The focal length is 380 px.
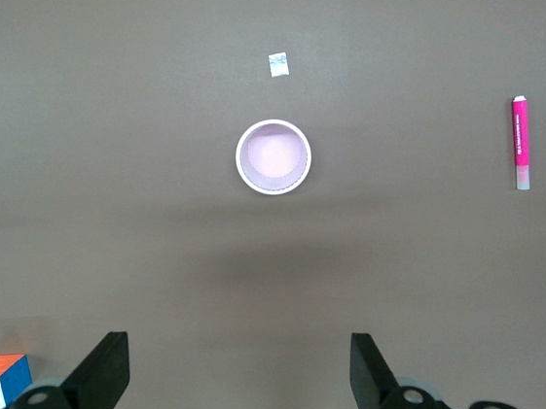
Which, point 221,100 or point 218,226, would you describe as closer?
point 221,100

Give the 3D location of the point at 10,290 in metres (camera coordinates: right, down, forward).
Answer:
(-0.420, 0.138, 0.589)

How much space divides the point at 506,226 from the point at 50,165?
0.682m

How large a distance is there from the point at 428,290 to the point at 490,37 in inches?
14.60

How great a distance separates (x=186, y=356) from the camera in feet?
2.008

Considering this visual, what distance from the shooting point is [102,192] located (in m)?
0.555

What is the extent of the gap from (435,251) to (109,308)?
514mm

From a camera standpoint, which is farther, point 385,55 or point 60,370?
point 60,370

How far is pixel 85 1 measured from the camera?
49.7cm

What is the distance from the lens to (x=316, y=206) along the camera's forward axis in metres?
0.558

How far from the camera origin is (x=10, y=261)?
1.899 feet

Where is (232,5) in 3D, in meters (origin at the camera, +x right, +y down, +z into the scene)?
(-0.055, -0.268, 0.499)

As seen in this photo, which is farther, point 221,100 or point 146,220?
point 146,220

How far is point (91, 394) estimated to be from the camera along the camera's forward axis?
0.385 ft

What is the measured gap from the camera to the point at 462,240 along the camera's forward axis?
22.36 inches

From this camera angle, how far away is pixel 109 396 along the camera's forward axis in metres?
0.132

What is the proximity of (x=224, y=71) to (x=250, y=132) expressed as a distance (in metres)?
0.128

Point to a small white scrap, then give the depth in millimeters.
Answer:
[278,64], 515 millimeters
